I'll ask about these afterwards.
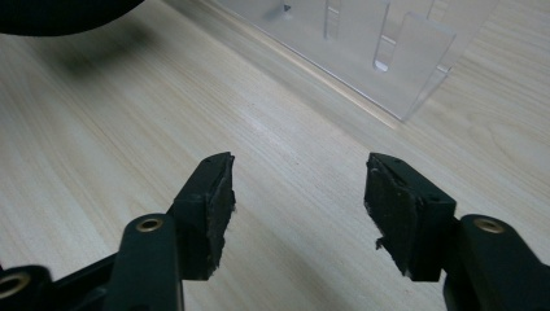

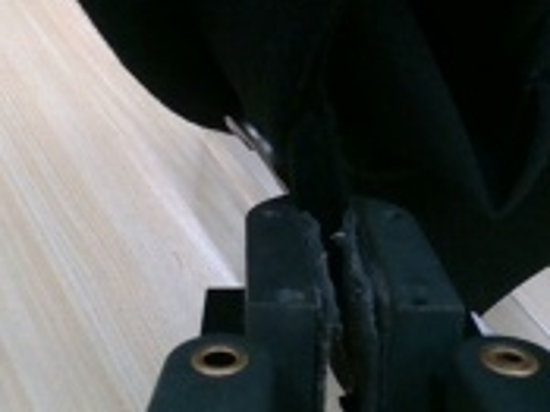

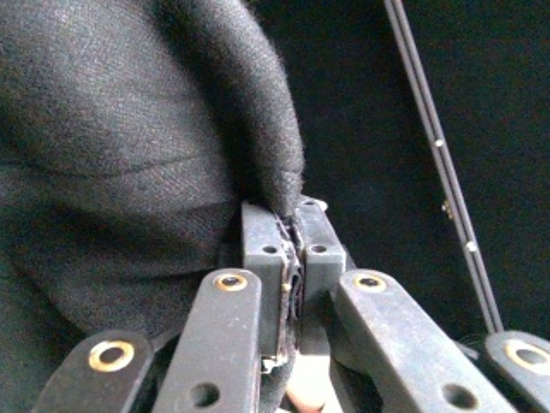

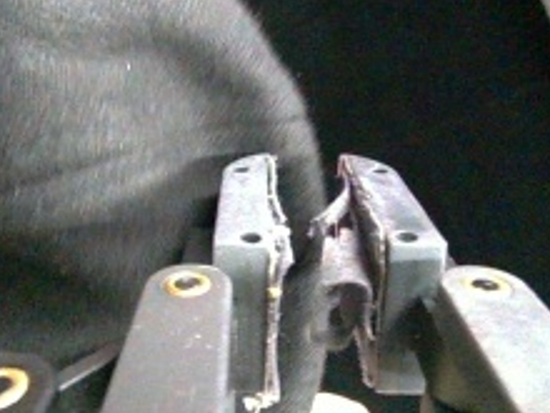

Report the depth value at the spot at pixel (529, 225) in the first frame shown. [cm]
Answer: About 15.9 centimeters from the camera.
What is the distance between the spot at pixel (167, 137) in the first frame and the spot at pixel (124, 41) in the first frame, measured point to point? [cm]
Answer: Approximately 11.4 centimeters.
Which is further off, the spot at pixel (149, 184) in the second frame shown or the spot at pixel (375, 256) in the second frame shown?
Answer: The spot at pixel (149, 184) in the second frame shown is further.
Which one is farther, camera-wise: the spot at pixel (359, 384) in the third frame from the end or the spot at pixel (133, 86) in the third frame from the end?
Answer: It would be the spot at pixel (133, 86) in the third frame from the end.
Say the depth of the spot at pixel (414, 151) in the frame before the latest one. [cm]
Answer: Its depth is about 121.9 centimeters.
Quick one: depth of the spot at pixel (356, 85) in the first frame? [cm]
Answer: Roughly 20.2 centimeters.
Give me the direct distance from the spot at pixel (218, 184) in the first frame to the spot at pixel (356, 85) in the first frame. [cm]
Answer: 15.5 centimeters or so.
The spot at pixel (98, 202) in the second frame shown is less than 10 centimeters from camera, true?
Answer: no
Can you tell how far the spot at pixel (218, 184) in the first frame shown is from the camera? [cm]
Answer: That's 7.9 centimeters.
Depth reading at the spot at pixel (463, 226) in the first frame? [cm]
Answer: It's roughly 6.5 centimeters from the lens.
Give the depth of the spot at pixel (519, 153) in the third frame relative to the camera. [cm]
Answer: I'd say 113.2 centimeters.
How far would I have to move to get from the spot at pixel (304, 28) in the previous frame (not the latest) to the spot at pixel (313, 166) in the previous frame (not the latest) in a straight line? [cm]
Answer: That's roughly 44.5 centimeters.
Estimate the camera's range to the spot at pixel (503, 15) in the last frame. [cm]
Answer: 104.7 centimeters from the camera.
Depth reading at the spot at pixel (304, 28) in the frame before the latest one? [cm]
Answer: Somewhere near 120.7 centimeters.
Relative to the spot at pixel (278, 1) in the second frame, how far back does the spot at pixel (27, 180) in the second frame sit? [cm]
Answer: Something like 21.9 centimeters.
